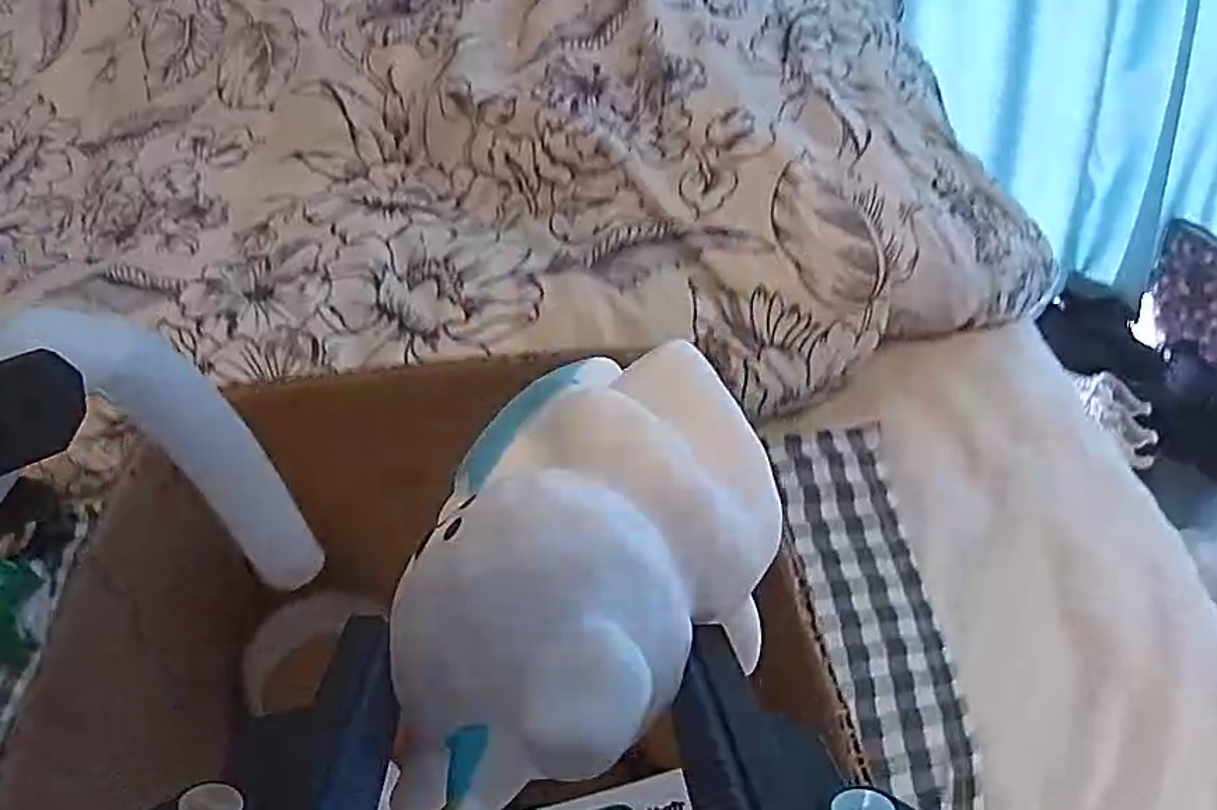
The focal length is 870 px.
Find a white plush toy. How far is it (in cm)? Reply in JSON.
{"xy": [610, 513], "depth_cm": 10.3}
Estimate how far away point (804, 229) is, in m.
0.455
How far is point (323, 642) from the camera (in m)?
0.394
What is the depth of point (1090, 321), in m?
1.473
